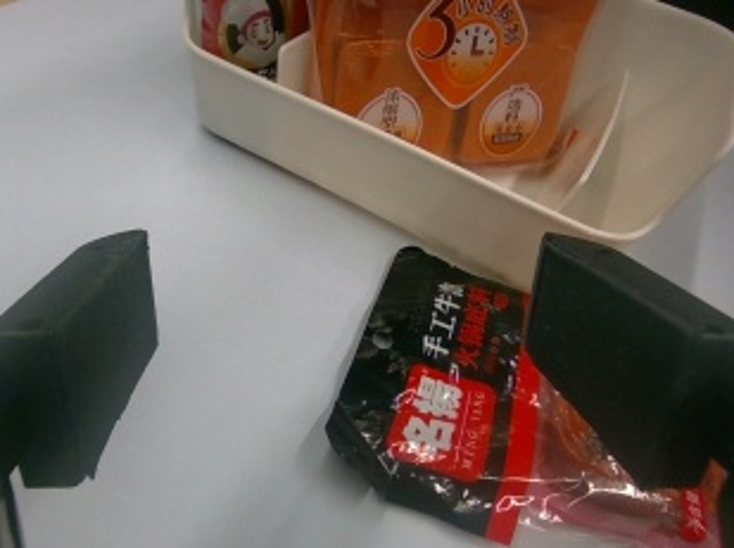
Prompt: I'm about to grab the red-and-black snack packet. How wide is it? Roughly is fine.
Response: 0.07 metres

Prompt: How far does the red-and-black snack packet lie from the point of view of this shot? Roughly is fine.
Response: 0.18 metres

